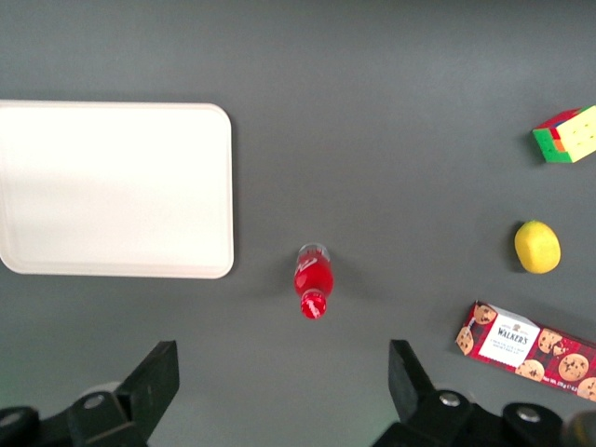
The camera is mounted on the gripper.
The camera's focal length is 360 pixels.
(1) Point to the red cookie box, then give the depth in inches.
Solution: (526, 340), 22.0 inches
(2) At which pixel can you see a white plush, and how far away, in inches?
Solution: Can't see any white plush
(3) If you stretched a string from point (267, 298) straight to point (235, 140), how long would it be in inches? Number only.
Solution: 10.2
